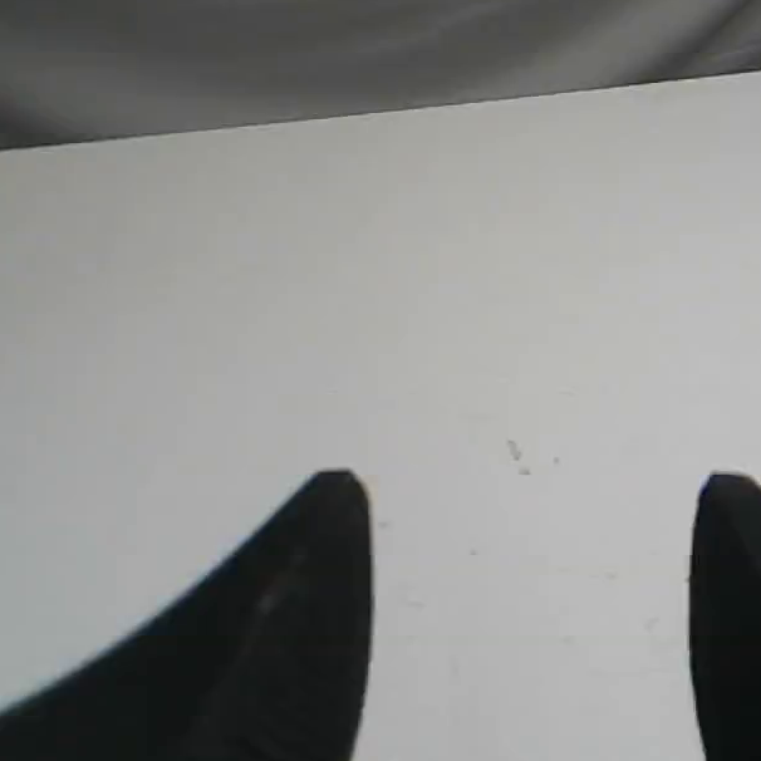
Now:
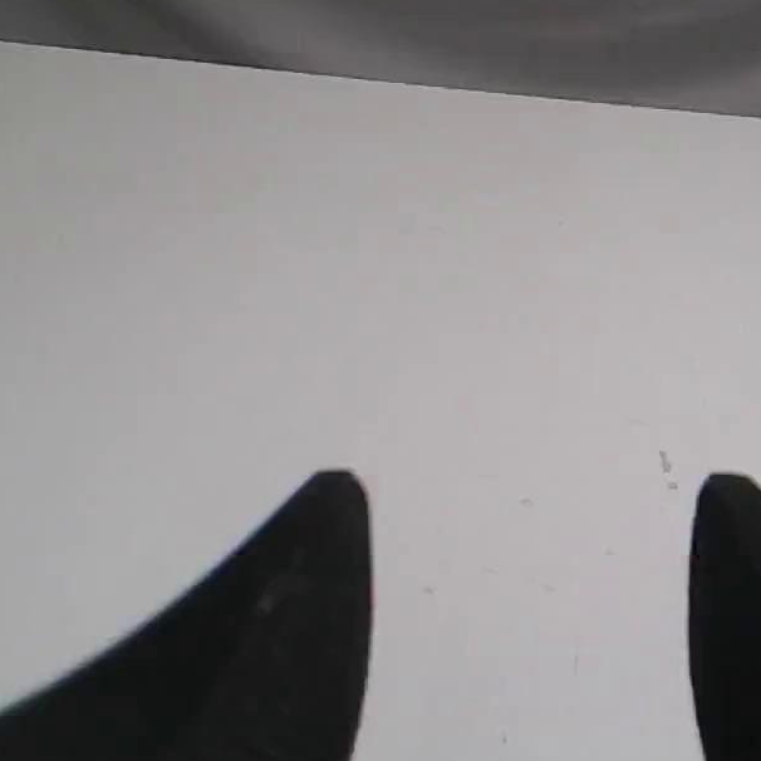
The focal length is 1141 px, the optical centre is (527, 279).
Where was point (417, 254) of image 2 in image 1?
[240, 300]
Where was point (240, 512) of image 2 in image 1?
[90, 604]
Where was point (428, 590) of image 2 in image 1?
hidden
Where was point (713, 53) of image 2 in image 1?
[526, 37]
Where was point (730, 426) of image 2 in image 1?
[571, 401]
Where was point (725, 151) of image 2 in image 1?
[533, 133]
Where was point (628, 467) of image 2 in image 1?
[478, 465]
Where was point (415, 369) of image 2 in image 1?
[252, 417]
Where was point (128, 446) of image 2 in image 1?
out of view
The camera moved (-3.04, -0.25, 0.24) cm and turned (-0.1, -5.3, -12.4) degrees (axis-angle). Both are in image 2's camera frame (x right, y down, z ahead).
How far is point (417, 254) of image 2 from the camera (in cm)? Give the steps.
Same point in image 1: (240, 300)
Lens distortion: small
Corrected for the turn = (240, 300) rotated by (0.1, 5.3, 12.4) degrees = (352, 248)
Parallax in x = 352 - 417 = -65 px
Pixels from centre = 352 - 527 = -175 px
Depth = (focal length * move right - pixels from centre * move ahead) / parallax = (1141 * (-3.04) - (-175) * 0.24) / (-65) = (-3468.64 - (-42)) / (-65) = -3426.64 / (-65) = 52.7 cm
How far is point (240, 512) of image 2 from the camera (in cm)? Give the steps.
Same point in image 1: (90, 604)
Lens distortion: small
Corrected for the turn = (90, 604) rotated by (0.1, 5.3, 12.4) degrees = (150, 504)
Parallax in x = 150 - 240 = -90 px
Pixels from centre = 150 - 527 = -377 px
Depth = (focal length * move right - pixels from centre * move ahead) / parallax = (1141 * (-3.04) - (-377) * 0.24) / (-90) = (-3468.64 - (-90.48)) / (-90) = -3378.16 / (-90) = 37.5 cm
